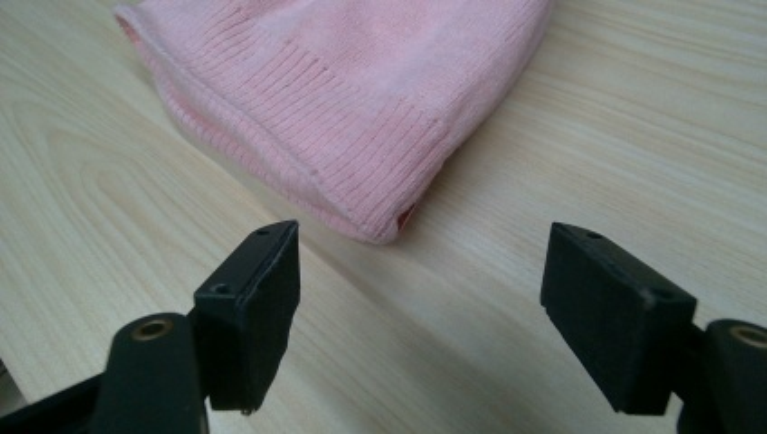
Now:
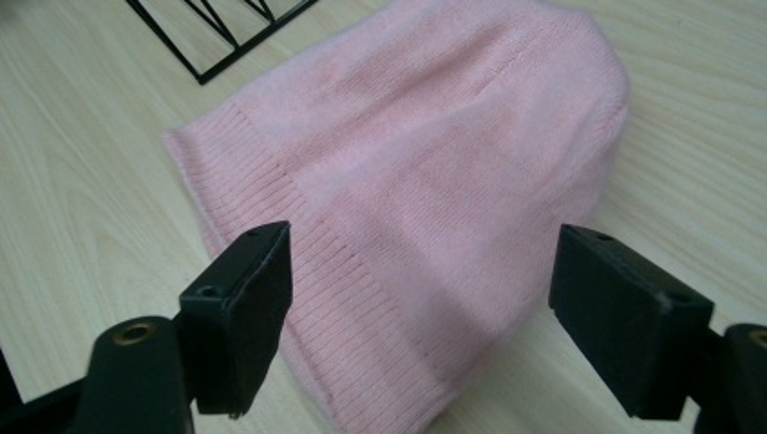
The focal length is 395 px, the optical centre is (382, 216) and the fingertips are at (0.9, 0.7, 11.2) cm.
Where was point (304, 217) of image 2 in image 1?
[271, 45]
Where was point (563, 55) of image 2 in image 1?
out of view
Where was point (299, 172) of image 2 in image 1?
[262, 18]
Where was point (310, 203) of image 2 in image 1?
[275, 33]
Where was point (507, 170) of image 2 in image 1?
out of view
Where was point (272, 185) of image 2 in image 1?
[234, 27]
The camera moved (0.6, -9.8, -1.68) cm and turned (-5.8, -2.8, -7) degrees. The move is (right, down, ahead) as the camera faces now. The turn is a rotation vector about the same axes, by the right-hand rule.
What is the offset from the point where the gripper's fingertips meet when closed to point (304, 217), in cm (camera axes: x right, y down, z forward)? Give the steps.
Match in image 1: (271, 45)
Lens distortion: small
Without the rotation = (271, 45) rotated by (5.8, 2.8, 7) degrees = (311, -14)
Disparity in y = -14 - 217 = -231 px
Pixels from centre = -14 - 216 = -230 px
Depth = (focal length * move down - pixels from centre * move ahead) / disparity = (395 * (-9.8) - (-230) * (-1.68)) / (-231) = (-3871 - 386.4) / (-231) = -4257.4 / (-231) = 18.4 cm
Right of the camera = (x - centre x) * depth / focal length = (304 - 382) * 18.4 / 395 = -3.6 cm
Down from the camera = (y - centre y) * depth / focal length = (217 - 216) * 18.4 / 395 = 0.0 cm
From the fingertips = (right, down, depth) - fingertips = (-3.6, 0.0, 18.4) - (0.9, 0.7, 11.2) = (-4.5, -0.7, 7.2) cm
Between the fingers? no
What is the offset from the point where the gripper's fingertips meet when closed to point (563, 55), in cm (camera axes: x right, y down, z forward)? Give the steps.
Match in image 1: out of view, so can't triangulate
Depth: about 18.1 cm
Right of the camera: about 8.4 cm
Down from the camera: about -7.5 cm
From the fingertips = (right, down, depth) - fingertips = (8.4, -7.5, 18.1) - (0.9, 0.7, 11.2) = (7.5, -8.2, 6.9) cm
Between the fingers? no
